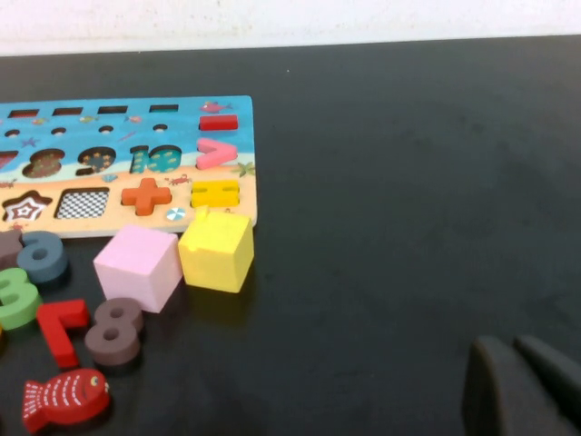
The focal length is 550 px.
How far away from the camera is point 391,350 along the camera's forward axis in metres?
0.32

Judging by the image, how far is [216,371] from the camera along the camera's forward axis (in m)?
0.31

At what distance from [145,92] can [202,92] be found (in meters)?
0.06

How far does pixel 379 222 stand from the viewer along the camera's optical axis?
40.7 centimetres

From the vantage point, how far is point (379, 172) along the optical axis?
1.487ft

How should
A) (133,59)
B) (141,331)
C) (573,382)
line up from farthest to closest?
1. (133,59)
2. (141,331)
3. (573,382)

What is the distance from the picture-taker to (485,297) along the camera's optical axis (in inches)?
13.89

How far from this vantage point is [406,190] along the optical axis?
0.44m

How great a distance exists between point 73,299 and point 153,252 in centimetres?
6.7

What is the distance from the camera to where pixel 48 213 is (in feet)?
1.32

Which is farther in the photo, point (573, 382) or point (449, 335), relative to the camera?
point (449, 335)

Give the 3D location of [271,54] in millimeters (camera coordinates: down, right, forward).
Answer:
(-190, -13, 614)

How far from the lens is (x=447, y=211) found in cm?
41.8

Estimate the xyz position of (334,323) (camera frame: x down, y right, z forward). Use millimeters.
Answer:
(61, 31, 336)

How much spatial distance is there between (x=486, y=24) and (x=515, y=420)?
0.67 meters

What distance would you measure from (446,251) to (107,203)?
249 millimetres

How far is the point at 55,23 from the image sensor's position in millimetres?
604

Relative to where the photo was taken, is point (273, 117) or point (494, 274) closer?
point (494, 274)

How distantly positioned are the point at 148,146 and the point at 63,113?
103 millimetres

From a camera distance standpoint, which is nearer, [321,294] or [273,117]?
[321,294]

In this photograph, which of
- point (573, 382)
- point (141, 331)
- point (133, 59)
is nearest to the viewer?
point (573, 382)

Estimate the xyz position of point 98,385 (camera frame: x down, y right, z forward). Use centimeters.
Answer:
(8.4, -9.6, 28.7)

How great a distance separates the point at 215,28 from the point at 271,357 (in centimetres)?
43.4
